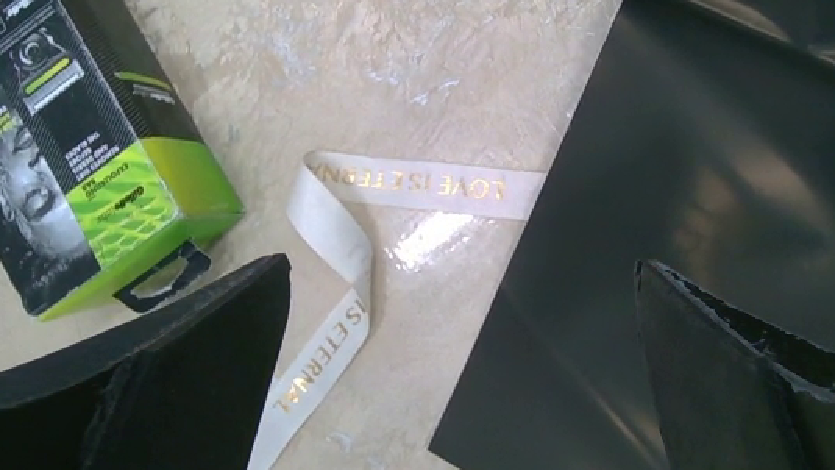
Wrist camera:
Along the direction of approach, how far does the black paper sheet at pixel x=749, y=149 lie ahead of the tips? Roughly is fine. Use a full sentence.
The remaining forward travel before the fingers are even with the black paper sheet at pixel x=749, y=149 is 12 cm.
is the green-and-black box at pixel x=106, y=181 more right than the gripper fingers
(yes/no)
no
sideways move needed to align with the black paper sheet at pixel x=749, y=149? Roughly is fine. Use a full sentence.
Centering the tool tip on the black paper sheet at pixel x=749, y=149 calls for a sideways translation of 13 cm to the right.
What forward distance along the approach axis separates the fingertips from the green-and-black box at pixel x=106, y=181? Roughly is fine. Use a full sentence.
Projected onto the approach axis, the distance from the fingertips to the green-and-black box at pixel x=106, y=181 comes to 11 cm.
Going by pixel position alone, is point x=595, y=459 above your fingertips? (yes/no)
No.
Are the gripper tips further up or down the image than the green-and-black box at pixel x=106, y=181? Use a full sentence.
In the image, the gripper tips appear further down.
